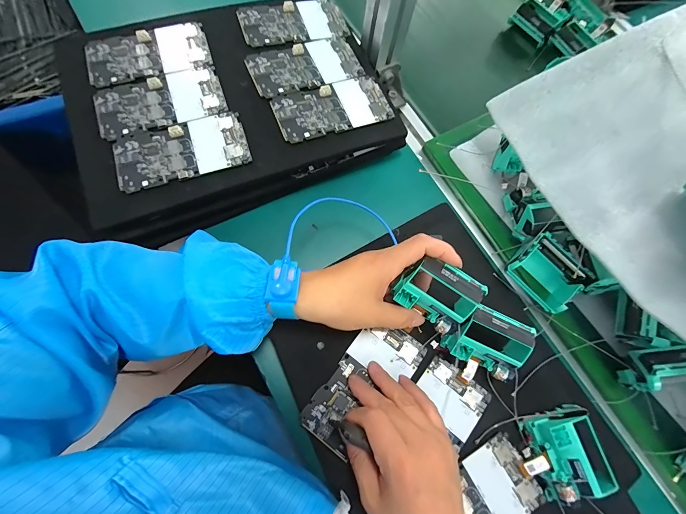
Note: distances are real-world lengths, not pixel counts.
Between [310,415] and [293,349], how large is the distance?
6.5 centimetres

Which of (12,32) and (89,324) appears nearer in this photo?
(89,324)

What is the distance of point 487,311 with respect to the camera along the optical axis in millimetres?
290

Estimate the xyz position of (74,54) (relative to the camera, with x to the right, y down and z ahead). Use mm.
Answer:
(-298, -225, 345)

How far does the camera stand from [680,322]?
0.884 feet

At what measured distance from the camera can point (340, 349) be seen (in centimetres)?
31.6

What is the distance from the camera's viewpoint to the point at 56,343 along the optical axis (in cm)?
23.0

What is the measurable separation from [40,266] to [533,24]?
684 millimetres

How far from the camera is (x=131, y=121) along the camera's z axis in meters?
0.333

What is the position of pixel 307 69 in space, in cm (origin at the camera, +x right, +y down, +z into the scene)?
(-4.2, -22.5, 37.2)

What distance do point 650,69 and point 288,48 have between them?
1.333 feet

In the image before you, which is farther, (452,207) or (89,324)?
(452,207)

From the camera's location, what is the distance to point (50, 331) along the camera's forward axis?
0.226 metres

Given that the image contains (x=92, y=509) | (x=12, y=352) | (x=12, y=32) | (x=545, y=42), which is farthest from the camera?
(x=12, y=32)

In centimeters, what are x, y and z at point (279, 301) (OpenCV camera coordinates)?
(-5.2, 3.6, 25.3)

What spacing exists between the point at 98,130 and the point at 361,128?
279mm

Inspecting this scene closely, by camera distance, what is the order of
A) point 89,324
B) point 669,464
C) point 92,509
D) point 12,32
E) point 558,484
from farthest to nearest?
point 12,32 → point 669,464 → point 558,484 → point 89,324 → point 92,509

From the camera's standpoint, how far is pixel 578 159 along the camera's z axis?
1.065ft

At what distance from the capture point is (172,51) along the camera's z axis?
1.184 feet

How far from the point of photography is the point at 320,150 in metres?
0.347

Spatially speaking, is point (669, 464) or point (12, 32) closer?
point (669, 464)

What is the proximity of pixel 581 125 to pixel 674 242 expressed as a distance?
0.149 meters

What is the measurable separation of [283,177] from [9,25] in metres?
0.650
